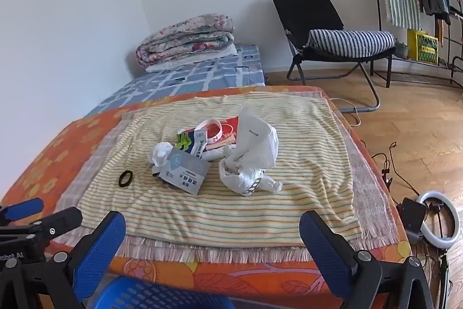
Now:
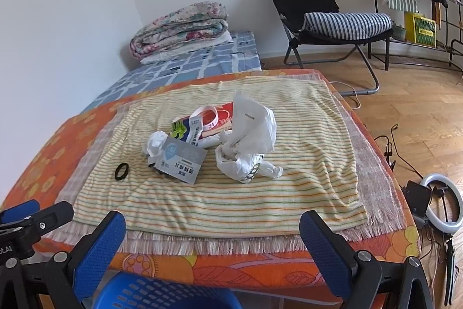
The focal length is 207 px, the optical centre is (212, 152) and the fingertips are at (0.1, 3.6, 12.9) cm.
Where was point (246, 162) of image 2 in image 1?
[248, 176]
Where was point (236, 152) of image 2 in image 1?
[239, 167]
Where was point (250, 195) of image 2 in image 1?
[250, 207]
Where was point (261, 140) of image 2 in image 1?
[264, 156]
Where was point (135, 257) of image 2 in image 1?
[136, 262]
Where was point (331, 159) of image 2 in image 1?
[329, 176]
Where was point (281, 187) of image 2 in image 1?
[280, 202]
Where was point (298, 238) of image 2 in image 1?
[295, 250]
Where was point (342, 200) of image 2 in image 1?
[337, 215]
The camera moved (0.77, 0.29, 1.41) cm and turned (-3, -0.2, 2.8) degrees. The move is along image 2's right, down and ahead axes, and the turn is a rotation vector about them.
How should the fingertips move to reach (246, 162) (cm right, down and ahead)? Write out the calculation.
Match in image 1: (248, 176)
Lens distortion: small
With the camera's turn undone = (248, 176) rotated by (3, 0.2, -2.8) degrees = (249, 163)
Disparity in x = 249 − 246 = 3 px, too small to triangulate
Depth by eye ≈ 27.9 cm
Right of the camera = (x − centre x) × depth / focal length = (246 − 212) × 27.9 / 207 = 4.6 cm
Down from the camera = (y − centre y) × depth / focal length = (162 − 152) × 27.9 / 207 = 1.3 cm
From the fingertips = (right, down, depth) − fingertips = (4.6, 1.3, 27.9) − (0.1, 3.6, 12.9) = (4.5, -2.3, 15.0) cm
Between the fingers? no
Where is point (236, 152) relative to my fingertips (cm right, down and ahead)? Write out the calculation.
Match in image 1: (239, 167)
Lens distortion: small
With the camera's turn undone = (239, 167) rotated by (3, 0.2, -2.8) degrees = (240, 155)
Disparity in x = 240 − 236 = 4 px, too small to triangulate
Depth by eye ≈ 28.9 cm
Right of the camera = (x − centre x) × depth / focal length = (236 − 212) × 28.9 / 207 = 3.4 cm
Down from the camera = (y − centre y) × depth / focal length = (152 − 152) × 28.9 / 207 = 0.0 cm
From the fingertips = (right, down, depth) − fingertips = (3.4, 0.0, 28.9) − (0.1, 3.6, 12.9) = (3.3, -3.6, 16.0) cm
Between the fingers? no
